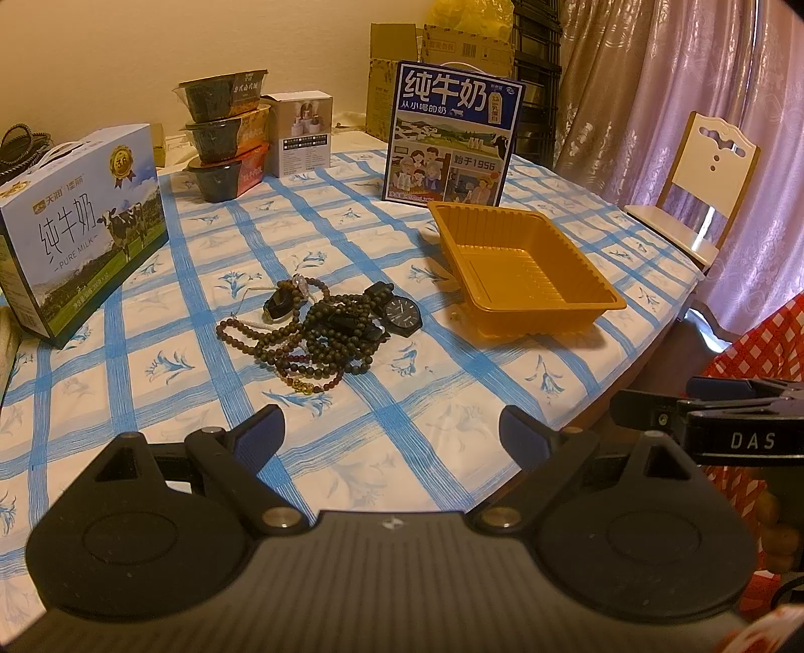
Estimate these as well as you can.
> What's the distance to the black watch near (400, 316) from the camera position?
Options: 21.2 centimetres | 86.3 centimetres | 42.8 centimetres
42.8 centimetres
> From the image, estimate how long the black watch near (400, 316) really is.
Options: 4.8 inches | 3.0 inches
3.0 inches
